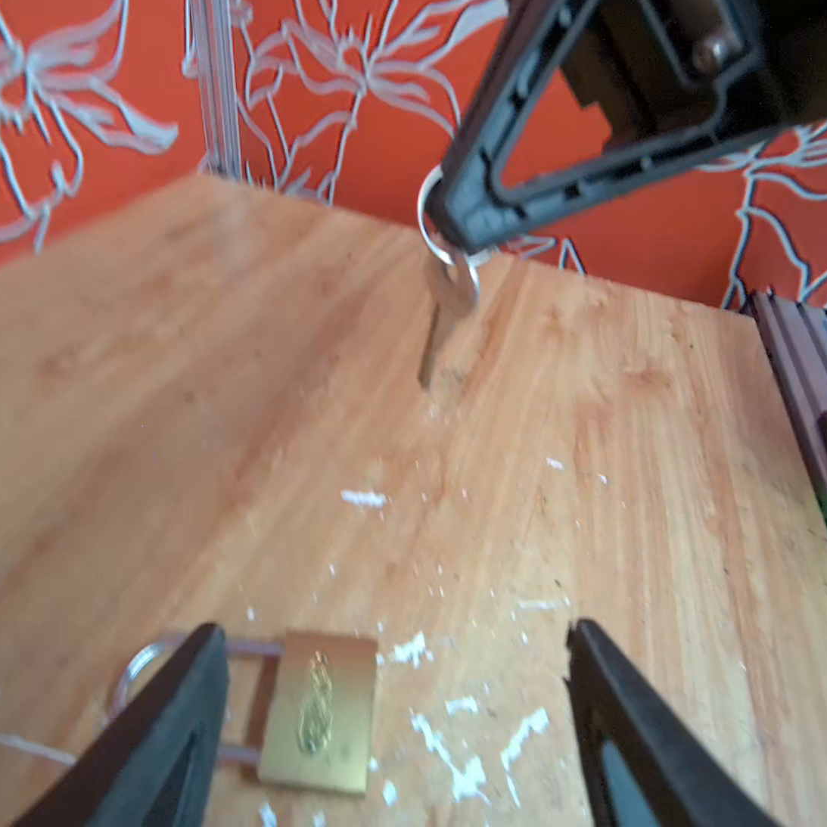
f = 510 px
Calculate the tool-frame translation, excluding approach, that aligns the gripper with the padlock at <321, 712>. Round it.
0.03 m to the left / 0.15 m down
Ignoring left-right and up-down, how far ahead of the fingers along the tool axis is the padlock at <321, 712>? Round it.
roughly 0.07 m
